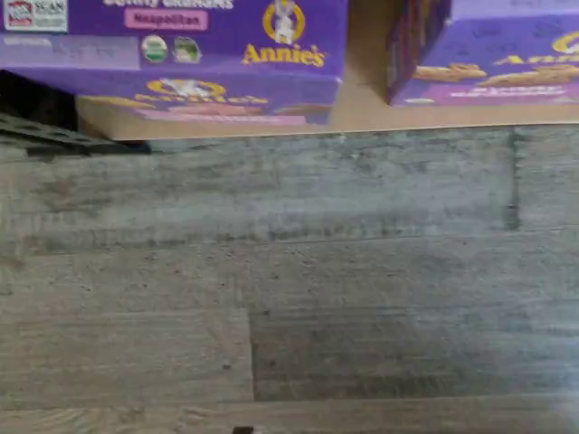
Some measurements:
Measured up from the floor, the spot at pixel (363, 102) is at 3 in.
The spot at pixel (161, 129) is 3 in above the floor.
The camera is 19 in above the floor.
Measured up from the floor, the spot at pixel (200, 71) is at 11 in.
